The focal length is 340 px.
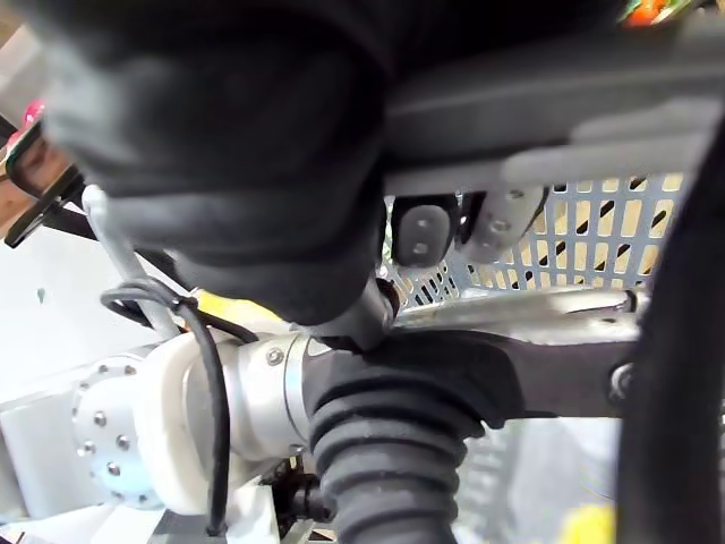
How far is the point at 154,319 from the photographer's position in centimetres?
14.3

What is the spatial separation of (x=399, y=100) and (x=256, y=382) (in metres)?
0.11

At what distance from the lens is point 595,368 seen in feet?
0.33

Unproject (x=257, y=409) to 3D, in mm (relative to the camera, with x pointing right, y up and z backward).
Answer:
(-36, -46, -128)

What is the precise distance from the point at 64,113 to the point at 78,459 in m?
0.15

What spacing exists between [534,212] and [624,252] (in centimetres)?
23.8

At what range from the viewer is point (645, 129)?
2.03 inches

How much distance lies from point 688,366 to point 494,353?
56 mm

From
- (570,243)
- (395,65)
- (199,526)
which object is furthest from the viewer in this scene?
(570,243)

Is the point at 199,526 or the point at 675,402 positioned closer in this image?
the point at 675,402

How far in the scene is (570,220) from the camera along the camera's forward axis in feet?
0.89

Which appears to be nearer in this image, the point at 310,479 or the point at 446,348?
the point at 446,348

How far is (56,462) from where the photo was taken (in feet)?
0.46

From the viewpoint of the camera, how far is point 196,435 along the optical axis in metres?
0.13

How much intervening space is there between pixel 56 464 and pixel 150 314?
7.3 centimetres

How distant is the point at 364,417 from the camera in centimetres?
10.9

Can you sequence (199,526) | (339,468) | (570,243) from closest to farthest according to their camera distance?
(339,468), (199,526), (570,243)

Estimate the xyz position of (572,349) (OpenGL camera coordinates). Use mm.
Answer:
(65, -19, -102)

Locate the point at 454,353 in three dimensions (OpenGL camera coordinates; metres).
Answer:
(0.032, -0.022, -0.110)

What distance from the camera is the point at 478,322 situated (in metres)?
0.12

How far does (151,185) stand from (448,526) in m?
0.12

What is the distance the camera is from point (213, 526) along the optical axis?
121 mm

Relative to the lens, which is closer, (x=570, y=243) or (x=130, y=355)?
(x=130, y=355)
